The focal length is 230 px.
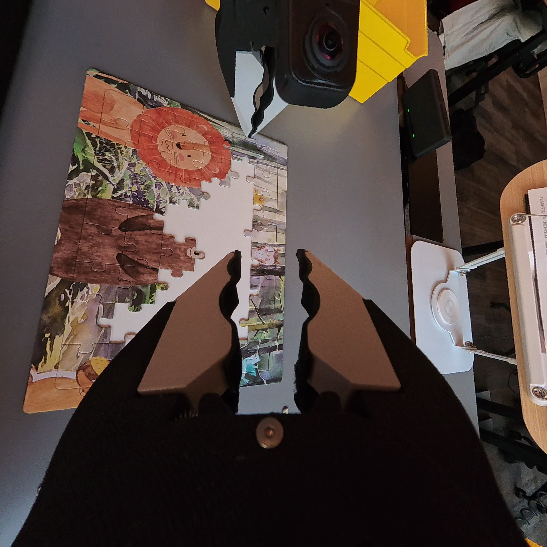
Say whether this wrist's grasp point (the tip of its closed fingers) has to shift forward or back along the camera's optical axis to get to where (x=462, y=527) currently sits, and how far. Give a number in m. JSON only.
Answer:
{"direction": "back", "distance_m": 0.115}

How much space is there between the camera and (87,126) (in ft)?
0.69

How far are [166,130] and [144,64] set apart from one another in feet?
0.24

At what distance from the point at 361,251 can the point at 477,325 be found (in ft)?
6.90

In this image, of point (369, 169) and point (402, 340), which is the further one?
point (369, 169)

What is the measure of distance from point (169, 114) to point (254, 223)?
0.474ft

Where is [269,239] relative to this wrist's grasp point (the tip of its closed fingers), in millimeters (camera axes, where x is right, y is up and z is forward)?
(-3, 28, 126)

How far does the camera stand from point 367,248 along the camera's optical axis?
0.35 meters

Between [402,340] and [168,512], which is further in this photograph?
[402,340]

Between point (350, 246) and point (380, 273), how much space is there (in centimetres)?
7.1

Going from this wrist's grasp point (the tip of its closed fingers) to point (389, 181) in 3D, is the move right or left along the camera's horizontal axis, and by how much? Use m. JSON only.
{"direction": "right", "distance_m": 0.203}

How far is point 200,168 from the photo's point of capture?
0.829 feet

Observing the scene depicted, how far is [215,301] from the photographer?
9.3 cm

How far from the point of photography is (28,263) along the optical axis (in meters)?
0.18

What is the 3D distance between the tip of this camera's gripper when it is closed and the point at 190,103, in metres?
0.23

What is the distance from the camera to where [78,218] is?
0.20m

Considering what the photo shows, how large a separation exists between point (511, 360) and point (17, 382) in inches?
19.96

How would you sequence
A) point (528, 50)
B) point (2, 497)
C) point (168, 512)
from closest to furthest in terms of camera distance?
point (168, 512)
point (2, 497)
point (528, 50)

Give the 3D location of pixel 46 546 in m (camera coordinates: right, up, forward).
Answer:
(-0.037, -0.044, 0.037)

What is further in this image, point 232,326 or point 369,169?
point 369,169

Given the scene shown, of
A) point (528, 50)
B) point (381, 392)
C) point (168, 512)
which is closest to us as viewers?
point (168, 512)

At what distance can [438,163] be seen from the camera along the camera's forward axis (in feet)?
1.58

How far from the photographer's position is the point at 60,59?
0.21 meters

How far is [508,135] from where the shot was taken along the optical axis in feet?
8.55

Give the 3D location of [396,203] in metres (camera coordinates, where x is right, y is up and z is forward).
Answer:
(0.213, 0.121, 0.398)

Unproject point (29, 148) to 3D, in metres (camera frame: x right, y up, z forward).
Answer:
(-0.203, 0.104, 0.191)

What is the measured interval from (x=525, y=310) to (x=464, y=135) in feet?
7.84
